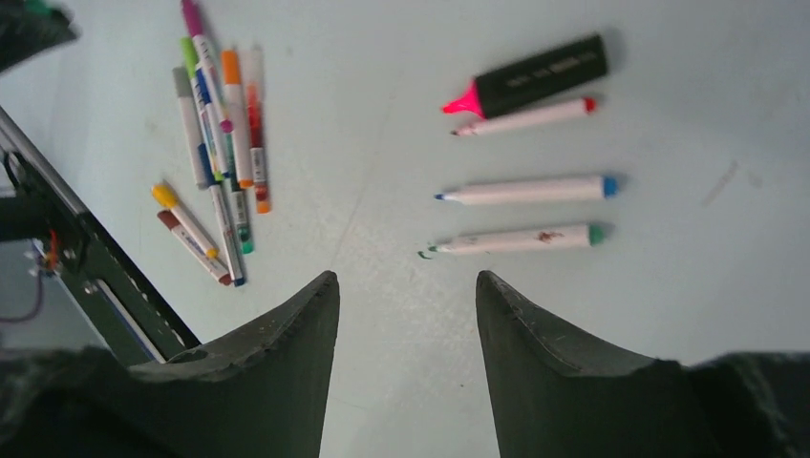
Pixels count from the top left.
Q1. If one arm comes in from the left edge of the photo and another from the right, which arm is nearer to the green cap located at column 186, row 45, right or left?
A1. left

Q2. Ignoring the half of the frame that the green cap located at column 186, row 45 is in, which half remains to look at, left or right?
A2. right

